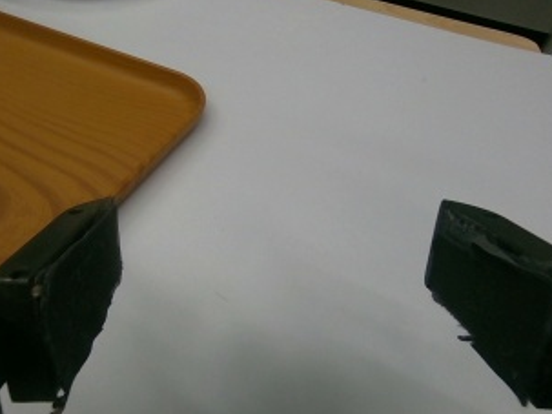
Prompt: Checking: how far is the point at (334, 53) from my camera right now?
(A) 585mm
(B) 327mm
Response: B

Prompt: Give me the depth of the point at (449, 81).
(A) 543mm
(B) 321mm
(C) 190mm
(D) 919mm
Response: B

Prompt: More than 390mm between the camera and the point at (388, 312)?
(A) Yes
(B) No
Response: B

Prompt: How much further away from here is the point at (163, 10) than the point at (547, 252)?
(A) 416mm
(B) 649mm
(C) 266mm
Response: C

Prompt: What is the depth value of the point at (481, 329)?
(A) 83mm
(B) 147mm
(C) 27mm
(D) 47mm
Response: A

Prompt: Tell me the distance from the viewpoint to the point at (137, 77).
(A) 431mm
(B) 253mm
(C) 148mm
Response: B

